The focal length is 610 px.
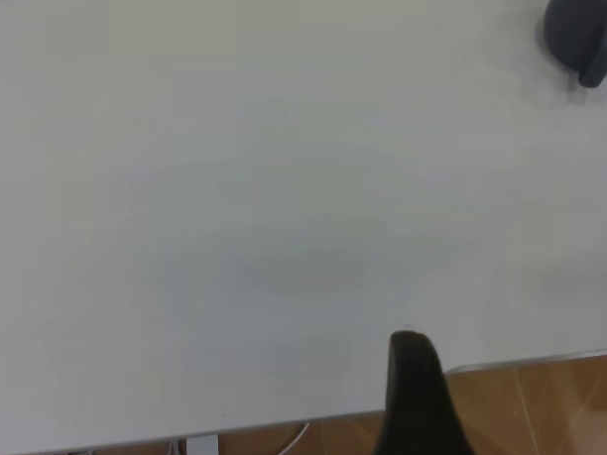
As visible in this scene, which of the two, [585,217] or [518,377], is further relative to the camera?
[518,377]

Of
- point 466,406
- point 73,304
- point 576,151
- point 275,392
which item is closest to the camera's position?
point 275,392

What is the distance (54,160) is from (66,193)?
3.8 centimetres

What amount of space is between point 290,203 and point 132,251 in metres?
0.134

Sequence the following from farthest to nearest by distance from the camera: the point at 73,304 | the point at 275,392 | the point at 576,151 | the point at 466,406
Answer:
the point at 466,406, the point at 576,151, the point at 73,304, the point at 275,392

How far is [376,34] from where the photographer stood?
23.08 inches

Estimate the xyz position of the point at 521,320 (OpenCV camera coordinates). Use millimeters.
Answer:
(162, 70, 454)

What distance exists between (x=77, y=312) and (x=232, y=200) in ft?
0.491

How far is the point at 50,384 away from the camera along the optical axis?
0.448 metres

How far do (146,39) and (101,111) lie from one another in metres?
0.091

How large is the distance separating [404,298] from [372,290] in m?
0.025

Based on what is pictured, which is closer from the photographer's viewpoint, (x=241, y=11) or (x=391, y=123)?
(x=391, y=123)

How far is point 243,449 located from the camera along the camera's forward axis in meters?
1.159

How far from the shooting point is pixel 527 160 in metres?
0.516

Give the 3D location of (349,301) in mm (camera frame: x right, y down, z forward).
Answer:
(36, 57, 466)

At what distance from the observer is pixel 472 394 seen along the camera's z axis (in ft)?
3.822

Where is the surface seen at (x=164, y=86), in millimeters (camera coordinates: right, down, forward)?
(-129, -131, 568)

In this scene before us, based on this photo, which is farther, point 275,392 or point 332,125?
point 332,125

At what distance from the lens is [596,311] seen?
1.495 ft

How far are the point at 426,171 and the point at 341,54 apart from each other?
14.9cm

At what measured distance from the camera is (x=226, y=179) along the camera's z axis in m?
0.520

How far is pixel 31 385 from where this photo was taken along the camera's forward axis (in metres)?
0.448

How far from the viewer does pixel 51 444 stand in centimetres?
42.9
